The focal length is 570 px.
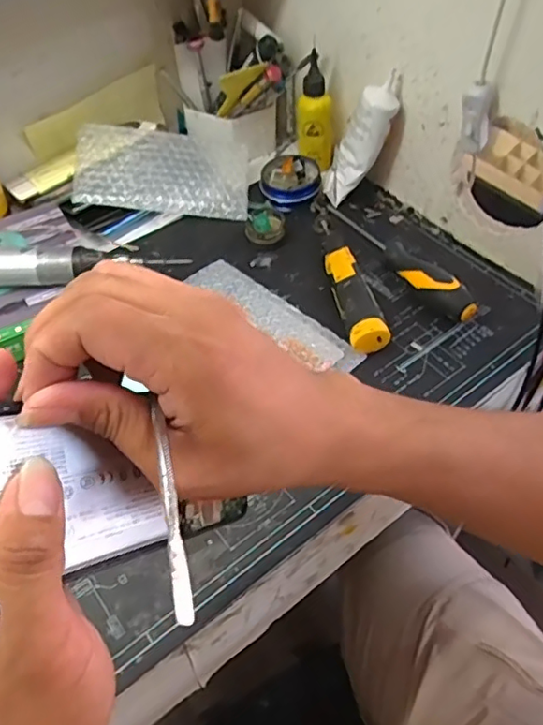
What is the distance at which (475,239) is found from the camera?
544 millimetres

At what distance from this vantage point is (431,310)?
49.9 cm

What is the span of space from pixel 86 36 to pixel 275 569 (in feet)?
1.67

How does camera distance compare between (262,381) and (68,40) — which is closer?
(262,381)

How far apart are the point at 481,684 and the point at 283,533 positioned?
26.0 cm

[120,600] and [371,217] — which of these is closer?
[120,600]

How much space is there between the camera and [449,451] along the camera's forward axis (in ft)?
0.91

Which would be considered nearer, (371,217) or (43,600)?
(43,600)

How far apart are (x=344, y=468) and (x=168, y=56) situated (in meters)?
0.51

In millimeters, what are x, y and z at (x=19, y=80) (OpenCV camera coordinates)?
(-236, -264, 536)

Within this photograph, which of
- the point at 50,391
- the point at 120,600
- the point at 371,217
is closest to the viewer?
the point at 50,391

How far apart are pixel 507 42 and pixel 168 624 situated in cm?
46.1

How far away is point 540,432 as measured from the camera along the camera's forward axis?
317mm

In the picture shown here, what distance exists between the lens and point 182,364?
205mm

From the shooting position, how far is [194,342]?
20.8cm

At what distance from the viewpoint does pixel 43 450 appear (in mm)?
227

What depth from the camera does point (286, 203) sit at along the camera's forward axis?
1.938 ft

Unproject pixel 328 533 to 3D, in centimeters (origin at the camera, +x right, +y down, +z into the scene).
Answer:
(3.9, 11.9, 39.8)

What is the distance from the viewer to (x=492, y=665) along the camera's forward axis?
49.8 cm

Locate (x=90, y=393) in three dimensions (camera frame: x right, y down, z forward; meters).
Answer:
(-0.070, 0.012, 0.220)

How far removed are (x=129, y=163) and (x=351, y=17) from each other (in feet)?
0.80

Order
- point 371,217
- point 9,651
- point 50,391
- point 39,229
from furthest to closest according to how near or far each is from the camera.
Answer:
point 371,217, point 39,229, point 50,391, point 9,651

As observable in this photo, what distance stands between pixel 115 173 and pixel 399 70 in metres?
0.28
